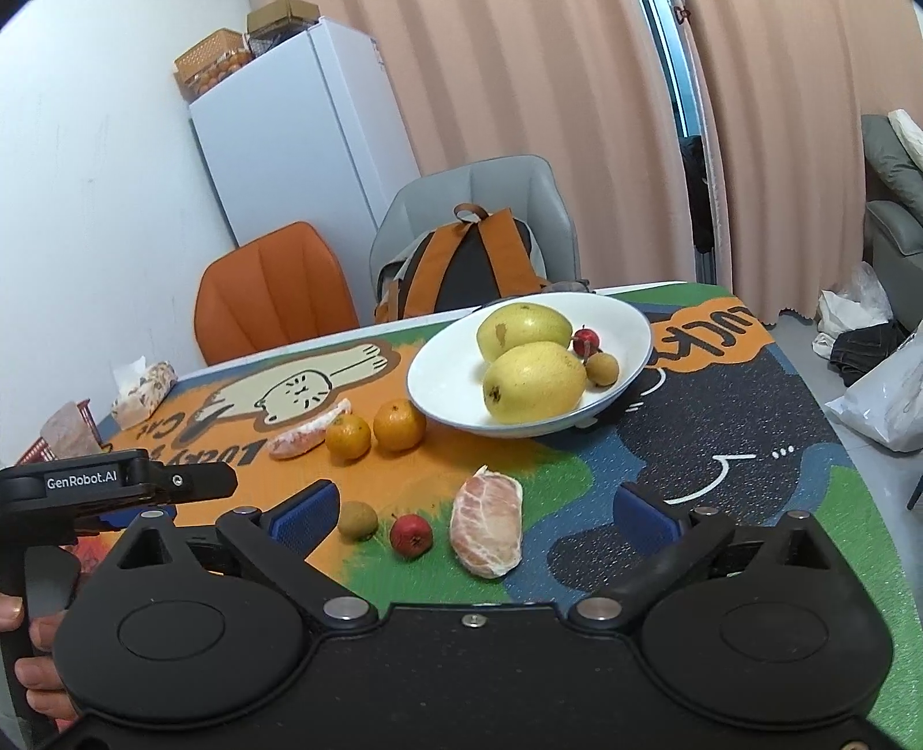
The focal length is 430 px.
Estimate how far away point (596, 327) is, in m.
0.381
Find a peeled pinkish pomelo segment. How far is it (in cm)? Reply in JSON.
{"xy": [488, 530], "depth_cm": 23.2}
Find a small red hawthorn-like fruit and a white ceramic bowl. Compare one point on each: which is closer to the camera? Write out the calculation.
Small red hawthorn-like fruit: pixel (411, 535), depth ≈ 24.2 cm
White ceramic bowl: pixel (450, 358), depth ≈ 40.0 cm
Depths: 24.2 < 40.0
Closer to the camera: small red hawthorn-like fruit
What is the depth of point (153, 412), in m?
0.609
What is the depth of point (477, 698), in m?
0.040
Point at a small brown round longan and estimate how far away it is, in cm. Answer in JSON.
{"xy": [356, 519], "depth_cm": 26.5}
